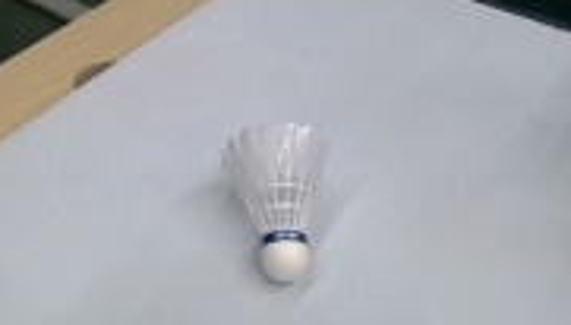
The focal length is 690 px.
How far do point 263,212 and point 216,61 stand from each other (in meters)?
0.19

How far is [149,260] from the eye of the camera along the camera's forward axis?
0.39 meters

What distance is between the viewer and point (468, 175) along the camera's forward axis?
454 millimetres

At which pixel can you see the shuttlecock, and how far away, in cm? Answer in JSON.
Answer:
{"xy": [279, 184], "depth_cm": 38.1}

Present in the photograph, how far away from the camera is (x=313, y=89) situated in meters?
0.51

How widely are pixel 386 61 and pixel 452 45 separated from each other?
0.06 m

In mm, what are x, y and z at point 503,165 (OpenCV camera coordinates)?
(138, 1, 461)

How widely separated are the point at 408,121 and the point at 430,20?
136 mm

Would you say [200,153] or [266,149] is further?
[200,153]

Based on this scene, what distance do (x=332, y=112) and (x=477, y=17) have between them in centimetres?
18.2

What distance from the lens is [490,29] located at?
1.886 ft

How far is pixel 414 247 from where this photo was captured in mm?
408

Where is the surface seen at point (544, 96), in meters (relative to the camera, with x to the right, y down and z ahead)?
(0.184, -0.049, 0.514)

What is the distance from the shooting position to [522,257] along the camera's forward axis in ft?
1.33

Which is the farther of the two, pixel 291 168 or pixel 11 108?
pixel 11 108

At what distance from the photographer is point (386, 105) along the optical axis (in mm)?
502

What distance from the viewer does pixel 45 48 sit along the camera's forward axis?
567 millimetres

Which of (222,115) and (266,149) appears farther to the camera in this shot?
(222,115)
